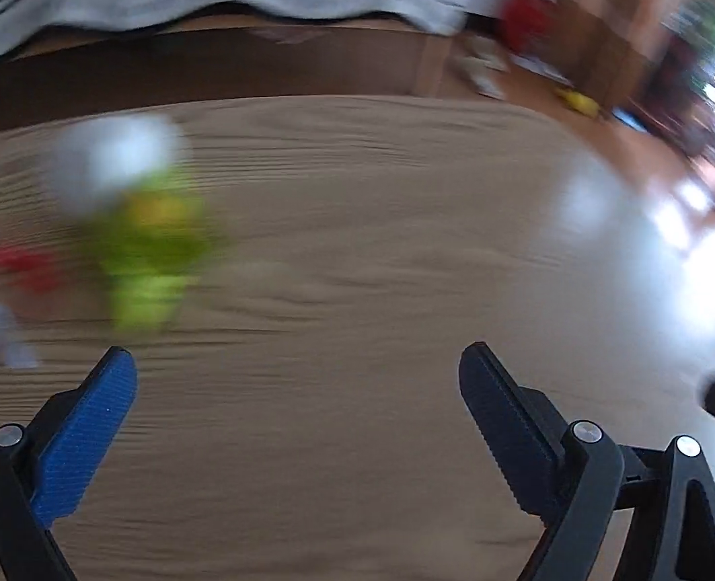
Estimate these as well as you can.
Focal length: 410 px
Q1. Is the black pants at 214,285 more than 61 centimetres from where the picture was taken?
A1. No black pants visible

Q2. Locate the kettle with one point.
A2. Kettle not found

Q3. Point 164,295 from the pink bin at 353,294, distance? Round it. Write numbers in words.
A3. Not in the image

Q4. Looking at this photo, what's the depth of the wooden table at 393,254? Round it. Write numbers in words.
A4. Twenty-eight centimetres

